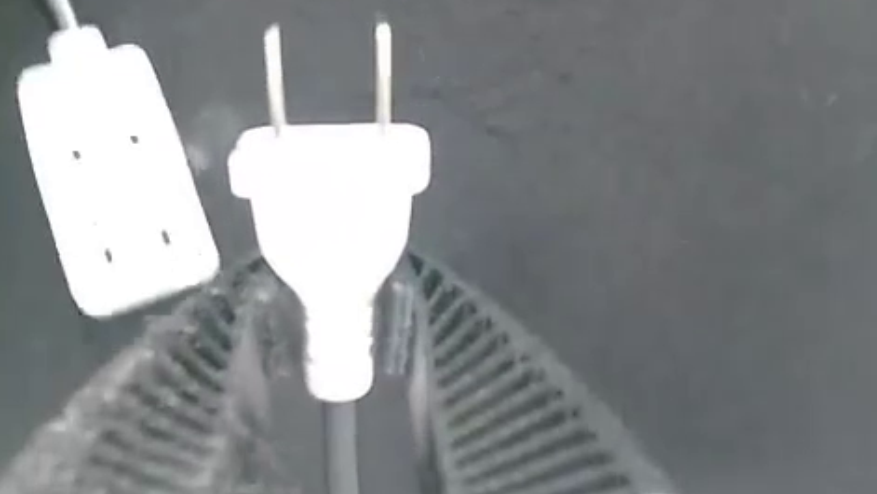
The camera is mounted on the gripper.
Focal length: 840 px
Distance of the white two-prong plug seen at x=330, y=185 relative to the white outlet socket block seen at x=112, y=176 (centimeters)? About 7.7 centimeters
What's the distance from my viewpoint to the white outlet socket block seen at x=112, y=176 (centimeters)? About 17.6 centimeters
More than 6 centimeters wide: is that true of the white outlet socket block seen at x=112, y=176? Nope
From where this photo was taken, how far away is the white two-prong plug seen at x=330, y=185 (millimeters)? About 117 millimeters
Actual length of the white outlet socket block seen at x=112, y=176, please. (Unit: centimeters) About 6.1 centimeters
